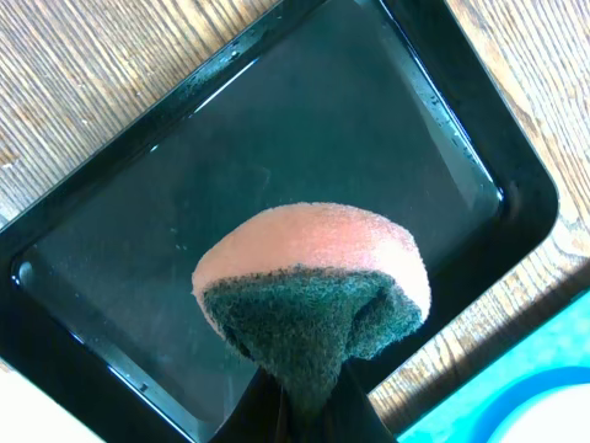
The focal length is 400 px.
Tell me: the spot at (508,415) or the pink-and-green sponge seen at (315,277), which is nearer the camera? pink-and-green sponge seen at (315,277)
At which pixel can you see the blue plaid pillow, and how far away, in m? blue plaid pillow not visible
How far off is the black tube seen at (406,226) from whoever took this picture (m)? not in view
